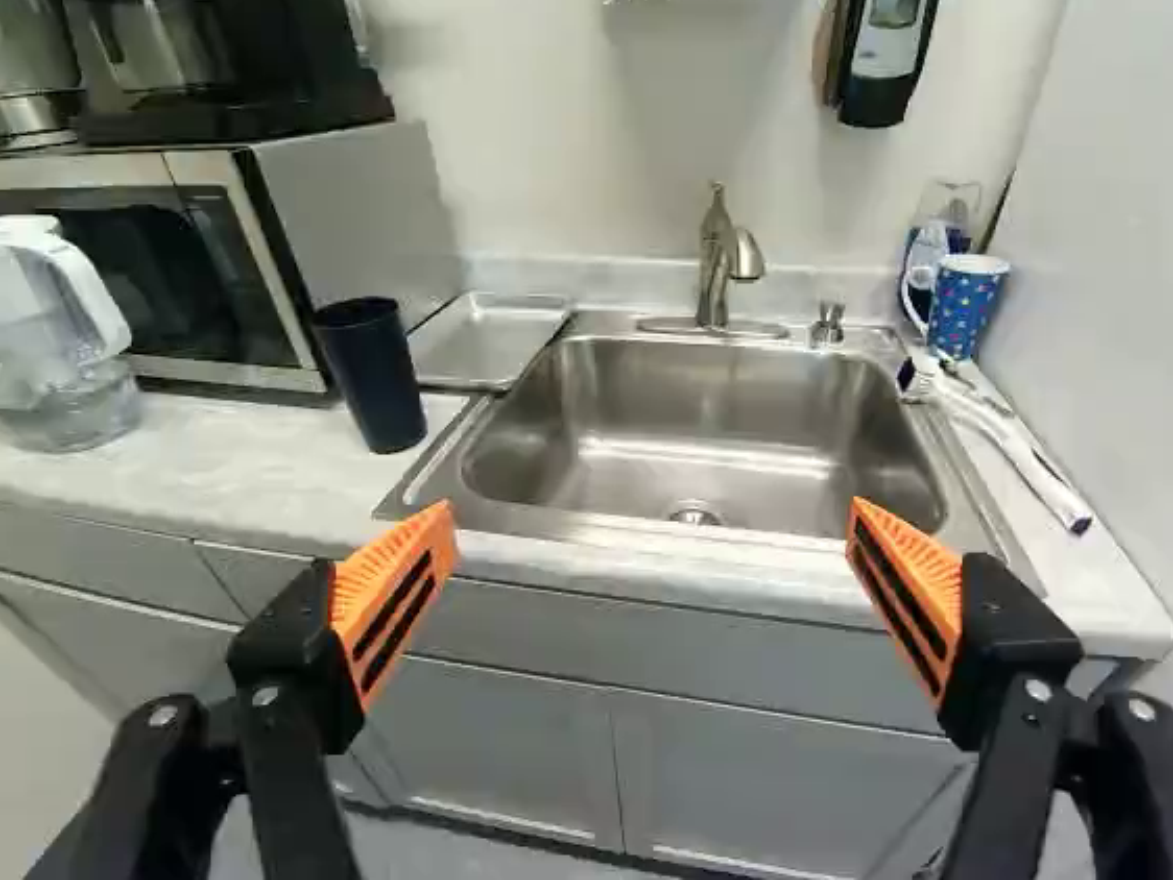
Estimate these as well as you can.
For the log: distance between the shallow metal tray and the dark tumbler? Give it in cm. Number only.
Answer: 28.6
How long is the dark tumbler? Give it in cm. Number only.
Answer: 17.1
How wide does the dark tumbler measure? Give it in cm. Number only.
Answer: 7.7
Let me know the depth of the shallow metal tray. Give it in cm. Number only.
Answer: 78.2
what is distance of the tabletop to the camera
Give it in cm. Number only.
Answer: 54.0
